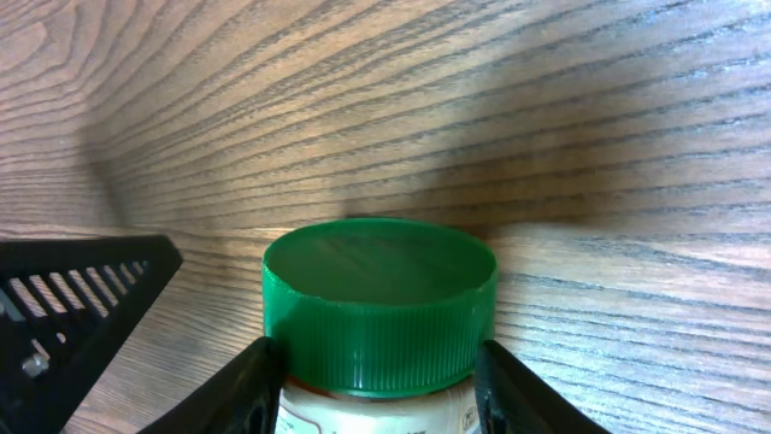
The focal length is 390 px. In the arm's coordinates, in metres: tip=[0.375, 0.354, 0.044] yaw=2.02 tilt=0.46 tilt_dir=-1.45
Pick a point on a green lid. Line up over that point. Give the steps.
Green lid: at (407, 336)
Going straight down, the gripper lands at: (381, 358)
Error right in the image ≈ 0.010 m
Error up in the image ≈ 0.013 m
Image right, in the arm's axes = (cos(yaw), sin(yaw)) = (cos(2.02), sin(2.02)) = (-0.434, 0.901)
Image up, in the arm's axes = (-sin(yaw), cos(yaw)) = (-0.901, -0.434)
Move = error right * image right + error up * image up = 0.010 * (-0.434, 0.901) + 0.013 * (-0.901, -0.434) = (-0.016, 0.003) m
Goal = tip + move = (0.375, 0.354) + (-0.016, 0.003) = (0.359, 0.357) m
Length of the move = sqrt((-0.016)^2 + 0.003^2) = 0.016 m
Lined up before the move (within 0.02 m)? 0.016 < 0.02, so yes
